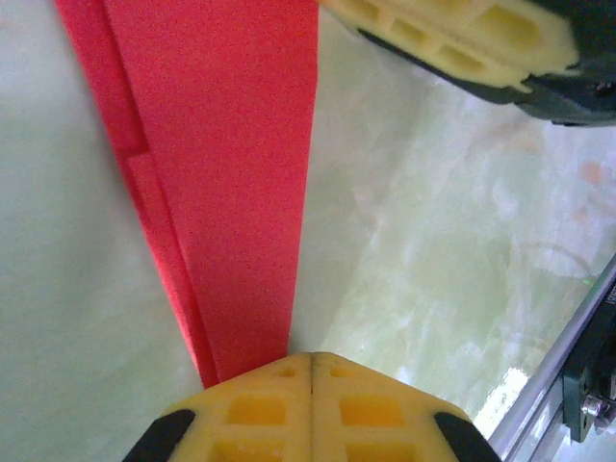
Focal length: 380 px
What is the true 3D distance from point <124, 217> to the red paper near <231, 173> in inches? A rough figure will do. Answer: 1 in
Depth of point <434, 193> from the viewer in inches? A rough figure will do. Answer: 5 in
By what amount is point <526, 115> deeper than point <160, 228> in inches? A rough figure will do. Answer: 3 in
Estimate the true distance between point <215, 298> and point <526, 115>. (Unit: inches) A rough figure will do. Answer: 6 in
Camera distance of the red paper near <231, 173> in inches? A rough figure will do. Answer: 3 in
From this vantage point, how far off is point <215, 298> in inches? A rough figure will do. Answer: 3 in
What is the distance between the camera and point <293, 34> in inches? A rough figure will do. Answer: 3 in
